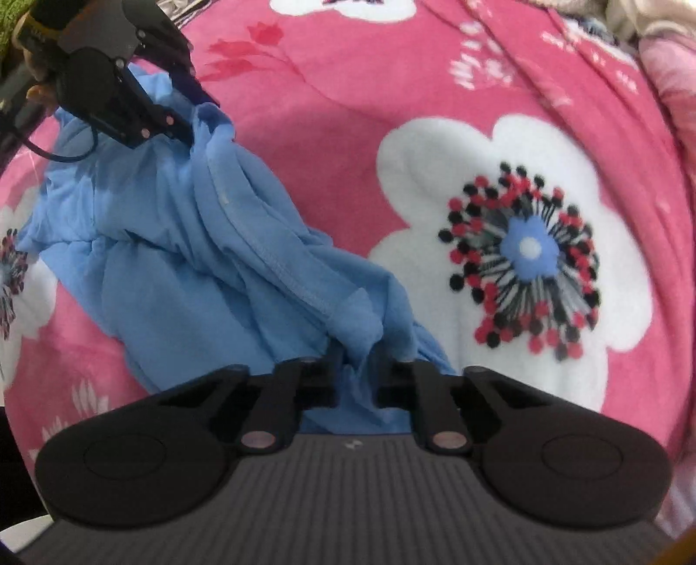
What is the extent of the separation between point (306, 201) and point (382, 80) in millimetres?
140

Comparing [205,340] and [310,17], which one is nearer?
[205,340]

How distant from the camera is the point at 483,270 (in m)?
0.188

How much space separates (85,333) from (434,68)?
372mm

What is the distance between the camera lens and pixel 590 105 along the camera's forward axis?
23.6cm

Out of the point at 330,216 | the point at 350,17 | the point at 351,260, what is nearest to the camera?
the point at 351,260

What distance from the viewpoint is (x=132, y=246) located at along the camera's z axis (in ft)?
0.579

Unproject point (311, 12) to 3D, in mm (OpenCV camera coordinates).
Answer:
(-54, -335, 305)

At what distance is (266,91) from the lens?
9.86 inches

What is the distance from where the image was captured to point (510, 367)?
0.553ft

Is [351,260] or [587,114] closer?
[351,260]

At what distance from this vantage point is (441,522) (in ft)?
0.126

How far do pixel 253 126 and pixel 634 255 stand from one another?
1.055 feet

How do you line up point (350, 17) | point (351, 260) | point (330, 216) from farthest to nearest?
point (350, 17) → point (330, 216) → point (351, 260)

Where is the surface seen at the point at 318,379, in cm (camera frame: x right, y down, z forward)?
(-1.1, 2.9, 9.1)

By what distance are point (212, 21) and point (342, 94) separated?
0.301 meters

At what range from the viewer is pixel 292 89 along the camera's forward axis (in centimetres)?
24.8

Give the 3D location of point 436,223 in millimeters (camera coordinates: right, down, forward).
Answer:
(51, -35, 199)

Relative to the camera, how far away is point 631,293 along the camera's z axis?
17.6cm

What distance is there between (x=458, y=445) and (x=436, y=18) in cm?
42.3

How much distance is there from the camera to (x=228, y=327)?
0.158 meters

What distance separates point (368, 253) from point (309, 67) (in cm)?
20.3
